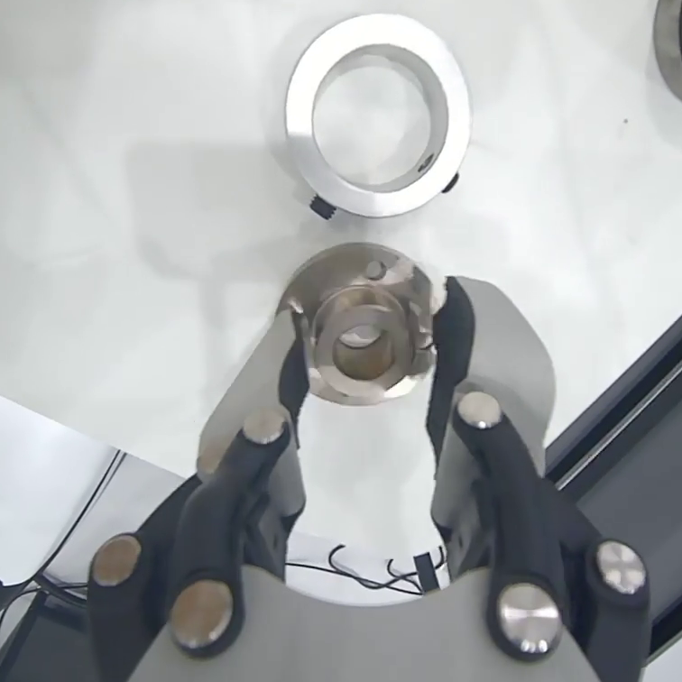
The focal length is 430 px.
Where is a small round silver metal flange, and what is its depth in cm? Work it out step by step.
Position in the image: (399, 39)
Endpoints: (377, 14), (377, 216)
Span in the image = 216 - 14 = 202 px
Real span ≈ 4.9 cm
Distance = focal length * real span / span in the image = 430 * 4.9 / 202 = 10.4 cm
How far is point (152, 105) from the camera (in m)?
0.114
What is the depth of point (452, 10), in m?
0.113
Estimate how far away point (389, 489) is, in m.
0.184
